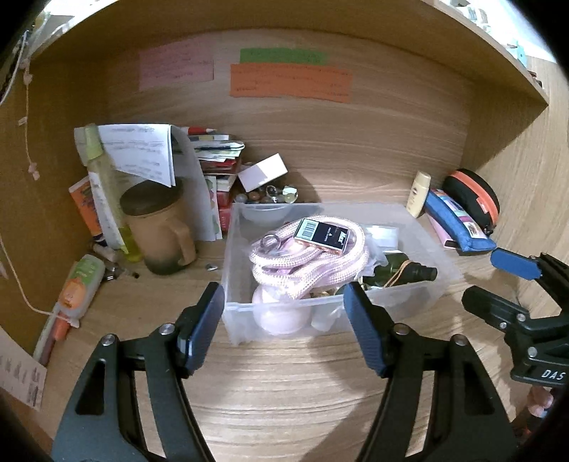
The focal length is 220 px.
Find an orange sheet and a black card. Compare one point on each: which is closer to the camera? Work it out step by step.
Orange sheet: pixel (290, 81), depth ≈ 30.3 cm
Black card: pixel (325, 235), depth ≈ 20.0 cm
Compare the depths: 20.0 < 30.3
Closer: black card
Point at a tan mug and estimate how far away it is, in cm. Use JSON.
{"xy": [160, 227], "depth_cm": 22.2}
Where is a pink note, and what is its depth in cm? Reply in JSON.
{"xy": [176, 67], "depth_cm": 26.3}
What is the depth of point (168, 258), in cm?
25.1
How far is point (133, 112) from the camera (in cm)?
29.4
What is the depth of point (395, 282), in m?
0.198
